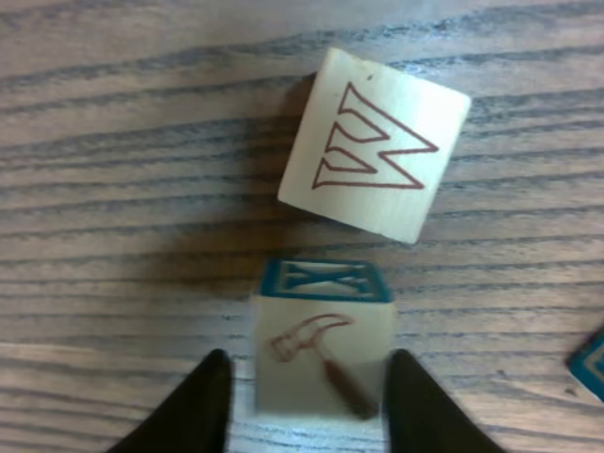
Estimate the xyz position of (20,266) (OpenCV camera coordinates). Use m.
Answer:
(-0.079, 0.011, 0.114)

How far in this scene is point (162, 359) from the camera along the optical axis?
0.394ft

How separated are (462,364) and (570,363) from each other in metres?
0.03

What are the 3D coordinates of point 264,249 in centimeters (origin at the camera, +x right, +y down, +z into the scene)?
(-1.0, 0.6, 11.2)

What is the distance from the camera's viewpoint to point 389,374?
0.08 metres

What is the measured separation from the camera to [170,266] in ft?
0.37

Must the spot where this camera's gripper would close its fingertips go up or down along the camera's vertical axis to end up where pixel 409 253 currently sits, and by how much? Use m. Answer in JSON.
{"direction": "up", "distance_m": 0.026}

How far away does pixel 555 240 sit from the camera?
0.11 meters

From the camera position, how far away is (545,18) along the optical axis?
0.10 metres

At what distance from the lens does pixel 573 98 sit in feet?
0.34

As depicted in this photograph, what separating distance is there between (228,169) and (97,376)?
74 mm

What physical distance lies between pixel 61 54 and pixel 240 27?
0.151ft

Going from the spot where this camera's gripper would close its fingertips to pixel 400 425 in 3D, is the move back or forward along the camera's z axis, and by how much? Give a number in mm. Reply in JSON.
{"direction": "back", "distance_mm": 20}

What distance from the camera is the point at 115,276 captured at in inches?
4.52

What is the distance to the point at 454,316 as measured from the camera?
0.12 metres

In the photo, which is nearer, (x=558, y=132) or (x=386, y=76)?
(x=386, y=76)

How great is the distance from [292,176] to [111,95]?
0.193 ft

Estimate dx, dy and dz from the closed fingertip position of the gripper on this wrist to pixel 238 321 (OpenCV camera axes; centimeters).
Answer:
(-1.8, -0.7, 2.2)

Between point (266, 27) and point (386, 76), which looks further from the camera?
point (266, 27)

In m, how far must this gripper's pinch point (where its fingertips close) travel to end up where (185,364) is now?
0.04

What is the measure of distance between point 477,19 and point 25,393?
6.47 inches

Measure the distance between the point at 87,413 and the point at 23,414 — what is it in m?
0.02

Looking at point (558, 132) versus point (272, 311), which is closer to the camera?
point (272, 311)

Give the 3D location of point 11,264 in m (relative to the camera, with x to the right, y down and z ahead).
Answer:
(-0.082, 0.011, 0.114)

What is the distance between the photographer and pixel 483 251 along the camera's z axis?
11.2cm
